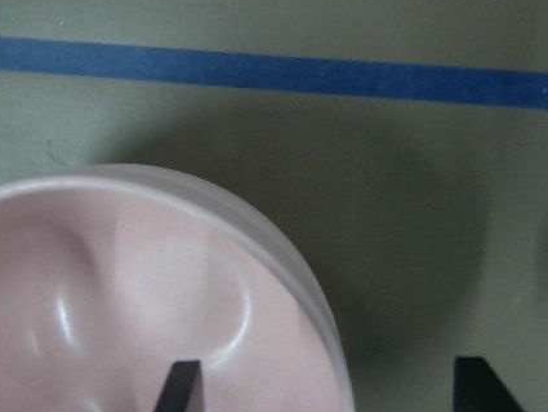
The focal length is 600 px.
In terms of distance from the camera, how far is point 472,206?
0.173 meters

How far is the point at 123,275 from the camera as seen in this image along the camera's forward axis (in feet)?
0.641

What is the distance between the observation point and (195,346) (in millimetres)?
201

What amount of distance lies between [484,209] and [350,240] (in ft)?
0.132

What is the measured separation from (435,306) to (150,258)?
90 mm

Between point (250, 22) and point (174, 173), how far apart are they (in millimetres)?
49

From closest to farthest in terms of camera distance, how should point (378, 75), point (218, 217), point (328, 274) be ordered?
1. point (218, 217)
2. point (378, 75)
3. point (328, 274)

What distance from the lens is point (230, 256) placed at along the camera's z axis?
185 millimetres

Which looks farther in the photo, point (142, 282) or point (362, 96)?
point (142, 282)

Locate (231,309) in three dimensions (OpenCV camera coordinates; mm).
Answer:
(-13, 33, 192)

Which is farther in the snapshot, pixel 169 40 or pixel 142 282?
pixel 142 282

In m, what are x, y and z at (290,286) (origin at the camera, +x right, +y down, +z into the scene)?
(0.004, 0.017, 0.127)

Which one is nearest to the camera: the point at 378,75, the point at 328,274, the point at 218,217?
the point at 218,217

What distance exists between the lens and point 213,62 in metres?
0.169

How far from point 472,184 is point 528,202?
1.7 centimetres

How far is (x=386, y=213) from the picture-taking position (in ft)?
0.585

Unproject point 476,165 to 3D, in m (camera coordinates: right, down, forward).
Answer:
(0.057, -0.011, 0.169)

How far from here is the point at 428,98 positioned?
0.538 ft

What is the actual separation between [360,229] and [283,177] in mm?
28

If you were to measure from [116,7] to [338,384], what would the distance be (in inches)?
4.61

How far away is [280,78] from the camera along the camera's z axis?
168 millimetres

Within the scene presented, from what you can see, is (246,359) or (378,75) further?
(246,359)

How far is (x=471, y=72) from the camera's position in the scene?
0.523ft
